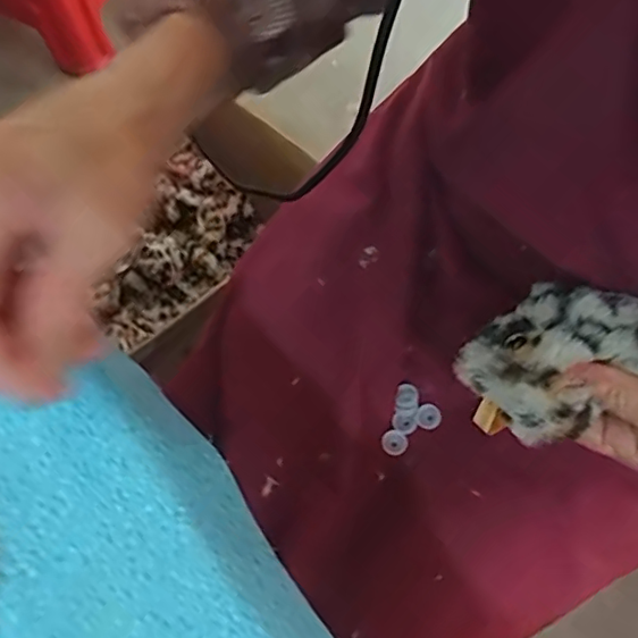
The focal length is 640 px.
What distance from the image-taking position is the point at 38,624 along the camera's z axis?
0.236 metres

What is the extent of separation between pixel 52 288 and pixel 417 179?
0.276m

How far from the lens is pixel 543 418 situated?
30.4 cm

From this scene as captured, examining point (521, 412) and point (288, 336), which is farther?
point (288, 336)

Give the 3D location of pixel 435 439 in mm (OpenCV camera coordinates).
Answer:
(79, 82, 434)

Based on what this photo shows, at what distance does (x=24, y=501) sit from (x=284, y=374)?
203 millimetres

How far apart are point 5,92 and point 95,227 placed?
1208 millimetres

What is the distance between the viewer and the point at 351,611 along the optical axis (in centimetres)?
37.7

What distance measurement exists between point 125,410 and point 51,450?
0.107ft

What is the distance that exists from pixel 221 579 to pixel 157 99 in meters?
0.183

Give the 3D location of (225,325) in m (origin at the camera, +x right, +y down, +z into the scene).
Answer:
(-0.065, 0.004, 0.446)

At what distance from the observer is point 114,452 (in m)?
0.264

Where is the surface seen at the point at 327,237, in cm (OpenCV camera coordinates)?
(0.6, -5.7, 44.8)

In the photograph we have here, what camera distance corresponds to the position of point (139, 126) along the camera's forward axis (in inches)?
9.03

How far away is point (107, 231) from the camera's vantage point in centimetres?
22.5

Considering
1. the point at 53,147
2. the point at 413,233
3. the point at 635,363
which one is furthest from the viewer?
the point at 413,233

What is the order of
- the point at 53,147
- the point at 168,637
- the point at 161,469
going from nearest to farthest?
1. the point at 53,147
2. the point at 168,637
3. the point at 161,469

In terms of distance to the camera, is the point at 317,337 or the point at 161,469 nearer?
the point at 161,469

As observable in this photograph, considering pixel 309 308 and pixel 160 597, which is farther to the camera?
pixel 309 308

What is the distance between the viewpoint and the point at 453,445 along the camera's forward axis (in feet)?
1.392

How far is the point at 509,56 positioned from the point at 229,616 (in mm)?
274

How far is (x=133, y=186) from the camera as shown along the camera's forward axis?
0.229m

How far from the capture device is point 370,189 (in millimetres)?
443
